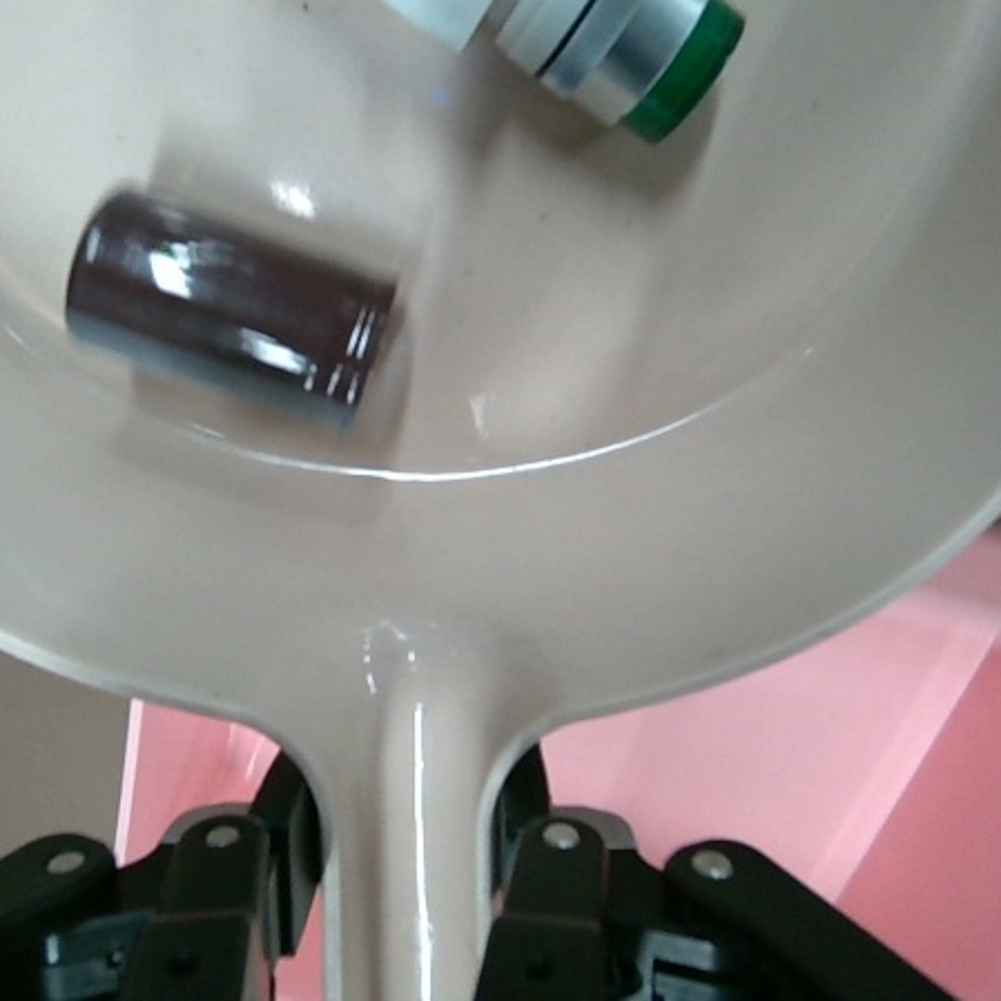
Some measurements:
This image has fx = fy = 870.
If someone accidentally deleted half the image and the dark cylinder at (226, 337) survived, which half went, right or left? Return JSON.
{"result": "right"}
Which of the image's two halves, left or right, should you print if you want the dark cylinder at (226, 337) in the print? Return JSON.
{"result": "left"}
